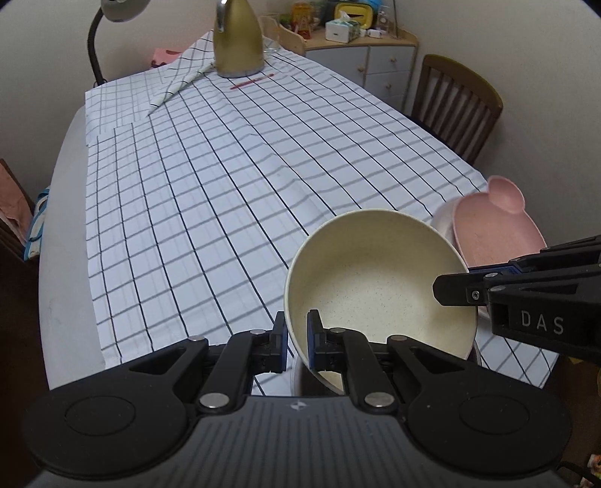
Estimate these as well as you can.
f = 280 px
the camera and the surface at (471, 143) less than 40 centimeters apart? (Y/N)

N

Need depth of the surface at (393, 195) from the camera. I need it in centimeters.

41.2 centimeters

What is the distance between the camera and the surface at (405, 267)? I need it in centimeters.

18.3 centimeters

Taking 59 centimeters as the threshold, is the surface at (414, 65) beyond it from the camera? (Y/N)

Y

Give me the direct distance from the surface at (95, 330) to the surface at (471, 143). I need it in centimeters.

124.8 centimeters

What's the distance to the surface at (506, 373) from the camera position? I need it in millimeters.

259 millimeters

